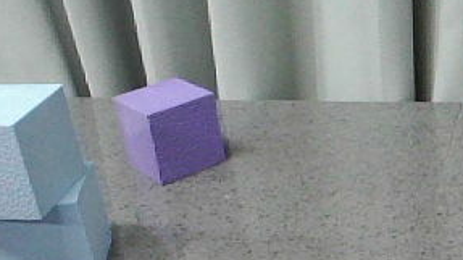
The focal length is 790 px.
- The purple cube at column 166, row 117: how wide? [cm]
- 7.6 cm.
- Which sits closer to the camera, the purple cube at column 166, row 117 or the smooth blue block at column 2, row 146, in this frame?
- The smooth blue block.
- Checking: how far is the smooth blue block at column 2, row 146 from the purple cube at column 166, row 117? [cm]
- 18.1 cm.
